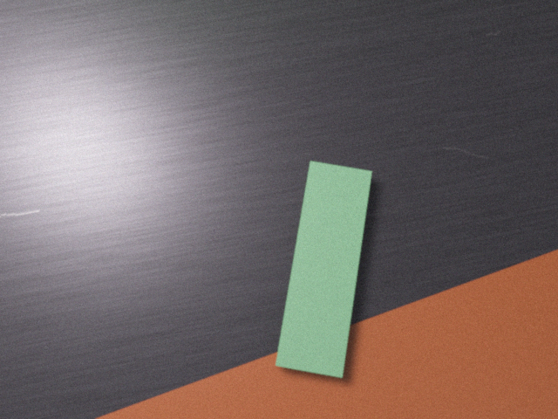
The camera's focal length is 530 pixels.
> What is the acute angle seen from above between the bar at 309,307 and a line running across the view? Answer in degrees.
80°
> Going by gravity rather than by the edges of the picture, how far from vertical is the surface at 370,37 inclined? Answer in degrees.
90°
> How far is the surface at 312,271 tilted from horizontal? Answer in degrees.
0°
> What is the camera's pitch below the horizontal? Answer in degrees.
78°
